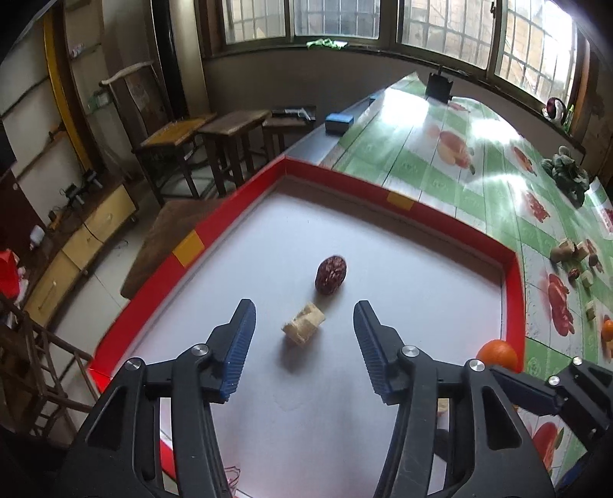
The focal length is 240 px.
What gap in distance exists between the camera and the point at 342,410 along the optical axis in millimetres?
115

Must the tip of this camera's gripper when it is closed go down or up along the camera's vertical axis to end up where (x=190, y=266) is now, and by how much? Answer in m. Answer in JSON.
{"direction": "up", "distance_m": 0.022}

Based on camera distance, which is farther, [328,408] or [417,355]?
[328,408]

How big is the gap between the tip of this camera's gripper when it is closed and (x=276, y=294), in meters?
0.04

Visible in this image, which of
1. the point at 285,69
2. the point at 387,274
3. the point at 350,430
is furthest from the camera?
the point at 285,69

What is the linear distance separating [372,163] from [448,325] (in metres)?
0.21

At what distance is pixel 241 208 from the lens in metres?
0.20

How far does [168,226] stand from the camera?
2.074ft

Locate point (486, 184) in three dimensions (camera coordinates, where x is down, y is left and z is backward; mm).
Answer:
(-103, -286, -277)

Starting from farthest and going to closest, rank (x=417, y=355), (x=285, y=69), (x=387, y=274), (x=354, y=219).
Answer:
(x=285, y=69)
(x=354, y=219)
(x=387, y=274)
(x=417, y=355)

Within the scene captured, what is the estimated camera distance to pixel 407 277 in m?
0.17

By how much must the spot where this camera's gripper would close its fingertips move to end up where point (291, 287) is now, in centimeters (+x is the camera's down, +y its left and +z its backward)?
(-0.8, 0.9, -3.8)

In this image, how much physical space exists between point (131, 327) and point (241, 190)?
0.14 m

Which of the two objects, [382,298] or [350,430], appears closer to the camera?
[350,430]

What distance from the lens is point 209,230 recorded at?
0.18 m

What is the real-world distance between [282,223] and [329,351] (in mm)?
116

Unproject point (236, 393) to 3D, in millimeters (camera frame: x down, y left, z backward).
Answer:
(87, 41, -121)

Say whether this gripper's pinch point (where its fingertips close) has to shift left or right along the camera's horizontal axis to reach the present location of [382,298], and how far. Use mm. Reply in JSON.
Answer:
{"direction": "right", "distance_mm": 57}

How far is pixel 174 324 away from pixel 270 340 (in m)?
0.07

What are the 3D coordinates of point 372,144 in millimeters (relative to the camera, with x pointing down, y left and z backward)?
(-141, -92, -285)

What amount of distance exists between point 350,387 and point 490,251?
0.18 metres

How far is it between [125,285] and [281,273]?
22.42 inches

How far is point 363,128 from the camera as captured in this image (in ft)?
0.97

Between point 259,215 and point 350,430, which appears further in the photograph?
point 259,215

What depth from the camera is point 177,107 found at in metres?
1.26

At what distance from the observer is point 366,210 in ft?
0.72

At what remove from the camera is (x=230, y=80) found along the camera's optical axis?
1353mm
